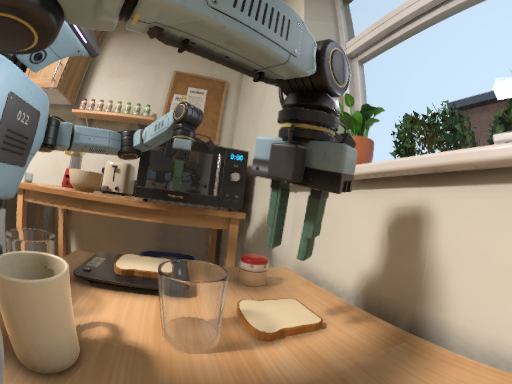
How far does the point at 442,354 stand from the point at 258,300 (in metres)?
0.301

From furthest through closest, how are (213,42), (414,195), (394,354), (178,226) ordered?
(178,226), (414,195), (394,354), (213,42)

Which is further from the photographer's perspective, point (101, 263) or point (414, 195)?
point (101, 263)

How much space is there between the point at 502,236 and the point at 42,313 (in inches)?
19.07

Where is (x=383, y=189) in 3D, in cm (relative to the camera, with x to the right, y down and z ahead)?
(24.3, -0.5, 37.7)

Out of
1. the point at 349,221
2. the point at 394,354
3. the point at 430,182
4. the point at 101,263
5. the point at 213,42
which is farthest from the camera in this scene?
the point at 349,221

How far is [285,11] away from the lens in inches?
5.77

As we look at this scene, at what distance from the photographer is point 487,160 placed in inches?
6.58

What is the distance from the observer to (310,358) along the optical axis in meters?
0.202

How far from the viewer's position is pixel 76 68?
1.069 meters

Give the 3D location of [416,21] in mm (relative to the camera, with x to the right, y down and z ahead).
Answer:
(533, -567, 444)

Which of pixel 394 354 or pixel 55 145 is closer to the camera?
pixel 394 354

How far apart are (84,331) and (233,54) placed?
328mm

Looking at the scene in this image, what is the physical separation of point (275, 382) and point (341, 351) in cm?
10.2

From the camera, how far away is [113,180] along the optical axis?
106.1 cm

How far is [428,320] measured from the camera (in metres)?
0.231

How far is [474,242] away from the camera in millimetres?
194

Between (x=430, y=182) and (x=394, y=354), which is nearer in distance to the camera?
(x=394, y=354)

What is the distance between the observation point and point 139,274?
33.9 cm

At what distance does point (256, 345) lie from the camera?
0.226m

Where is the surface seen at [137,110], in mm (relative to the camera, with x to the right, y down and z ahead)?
(-825, -567, 1326)

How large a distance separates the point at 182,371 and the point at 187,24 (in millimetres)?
291

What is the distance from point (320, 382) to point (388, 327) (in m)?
0.177
